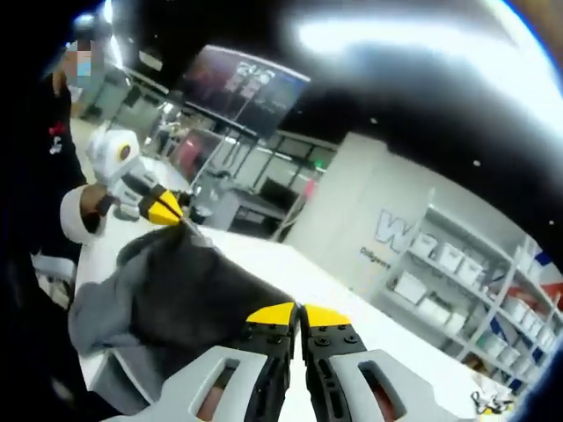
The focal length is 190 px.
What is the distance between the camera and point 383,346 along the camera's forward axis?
0.518m

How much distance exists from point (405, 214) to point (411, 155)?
3.299ft

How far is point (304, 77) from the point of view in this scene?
59.8 centimetres

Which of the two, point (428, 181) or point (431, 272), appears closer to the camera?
point (431, 272)

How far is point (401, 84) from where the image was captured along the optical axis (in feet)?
4.716

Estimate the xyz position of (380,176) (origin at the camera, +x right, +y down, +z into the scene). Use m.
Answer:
(1.378, -0.682, 2.700)

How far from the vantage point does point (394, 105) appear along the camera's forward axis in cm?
182.1

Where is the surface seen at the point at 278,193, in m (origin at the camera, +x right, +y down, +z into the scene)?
(-0.318, -0.509, 3.755)

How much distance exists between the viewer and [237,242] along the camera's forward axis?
0.826 meters

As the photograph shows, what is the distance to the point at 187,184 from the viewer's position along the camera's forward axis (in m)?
0.639

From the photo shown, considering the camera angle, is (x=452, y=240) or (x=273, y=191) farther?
(x=273, y=191)

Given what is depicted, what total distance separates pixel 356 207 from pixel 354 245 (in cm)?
58.8

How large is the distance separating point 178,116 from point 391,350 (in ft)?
18.328

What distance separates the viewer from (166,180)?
1.922ft

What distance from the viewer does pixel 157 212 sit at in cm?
20.7

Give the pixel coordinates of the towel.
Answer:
(184, 299)

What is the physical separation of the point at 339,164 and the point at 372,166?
1.782ft
